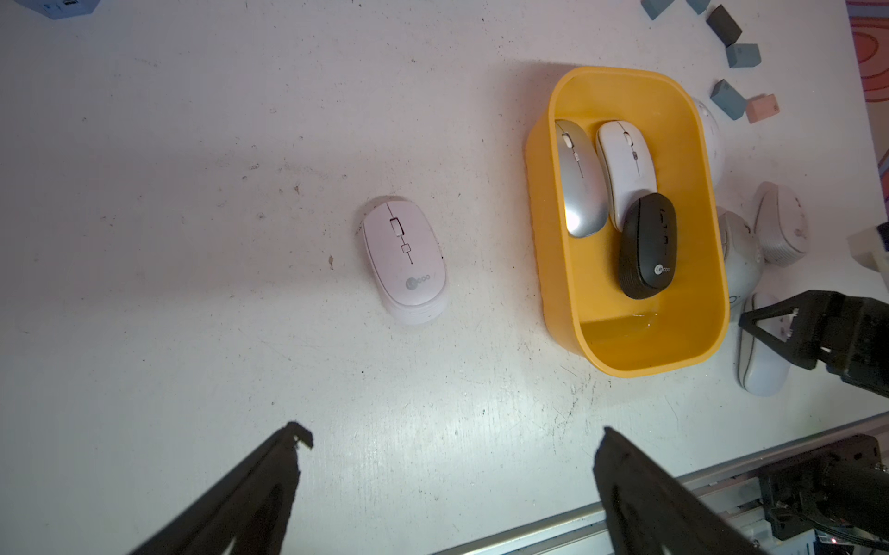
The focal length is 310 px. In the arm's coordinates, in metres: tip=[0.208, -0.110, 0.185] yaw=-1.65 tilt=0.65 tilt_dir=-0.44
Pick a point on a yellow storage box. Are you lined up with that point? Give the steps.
Yellow storage box: pixel (645, 341)
Spot straight below the gripper: (392, 364)
Error right in the picture ≈ 0.242 m
Error up in the picture ≈ 0.013 m
Picture right, in the arm's axes = (cos(yaw), sin(yaw)) = (cos(-1.65), sin(-1.65)) = (-0.079, -0.997)
Picture up, in the arm's axes = (-sin(yaw), cos(yaw)) = (0.997, -0.079)
Move = error right × picture right + error up × picture up = 0.242 × (-0.079, -0.997) + 0.013 × (0.997, -0.079) = (-0.006, -0.242) m
Goal = tip + move = (0.208, -0.110) + (-0.006, -0.242) = (0.202, -0.352) m
Distance to move = √((-0.006)² + (-0.242)²) = 0.242 m
Lined up (within 0.02 m)? 0.242 ≥ 0.02, so no
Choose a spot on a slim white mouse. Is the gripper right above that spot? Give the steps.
Slim white mouse: pixel (625, 168)
Spot straight below the gripper: (392, 364)
Error right in the picture ≈ 0.221 m
Error up in the picture ≈ 0.172 m
Picture right, in the arm's axes = (cos(yaw), sin(yaw)) = (cos(-1.65), sin(-1.65)) = (-0.079, -0.997)
Picture up, in the arm's axes = (-sin(yaw), cos(yaw)) = (0.997, -0.079)
Move = error right × picture right + error up × picture up = 0.221 × (-0.079, -0.997) + 0.172 × (0.997, -0.079) = (0.154, -0.234) m
Goal = tip + move = (0.208, -0.110) + (0.154, -0.234) = (0.362, -0.344) m
Distance to move = √(0.154² + (-0.234)²) = 0.280 m
Lined up (within 0.02 m)? 0.280 ≥ 0.02, so no
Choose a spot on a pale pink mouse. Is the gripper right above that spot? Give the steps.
Pale pink mouse: pixel (404, 260)
Spot straight below the gripper: (392, 364)
Error right in the picture ≈ 0.006 m
Error up in the picture ≈ 0.080 m
Picture right, in the arm's axes = (cos(yaw), sin(yaw)) = (cos(-1.65), sin(-1.65)) = (-0.079, -0.997)
Picture up, in the arm's axes = (-sin(yaw), cos(yaw)) = (0.997, -0.079)
Move = error right × picture right + error up × picture up = 0.006 × (-0.079, -0.997) + 0.080 × (0.997, -0.079) = (0.079, -0.012) m
Goal = tip + move = (0.208, -0.110) + (0.079, -0.012) = (0.287, -0.122) m
Distance to move = √(0.079² + (-0.012)²) = 0.080 m
Lined up (within 0.02 m)? 0.080 ≥ 0.02, so no
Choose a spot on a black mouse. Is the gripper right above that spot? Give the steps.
Black mouse: pixel (647, 245)
Spot straight below the gripper: (392, 364)
Error right in the picture ≈ 0.233 m
Error up in the picture ≈ 0.099 m
Picture right, in the arm's axes = (cos(yaw), sin(yaw)) = (cos(-1.65), sin(-1.65)) = (-0.079, -0.997)
Picture up, in the arm's axes = (-sin(yaw), cos(yaw)) = (0.997, -0.079)
Move = error right × picture right + error up × picture up = 0.233 × (-0.079, -0.997) + 0.099 × (0.997, -0.079) = (0.080, -0.240) m
Goal = tip + move = (0.208, -0.110) + (0.080, -0.240) = (0.288, -0.350) m
Distance to move = √(0.080² + (-0.240)²) = 0.253 m
Lined up (within 0.02 m)? 0.253 ≥ 0.02, so no
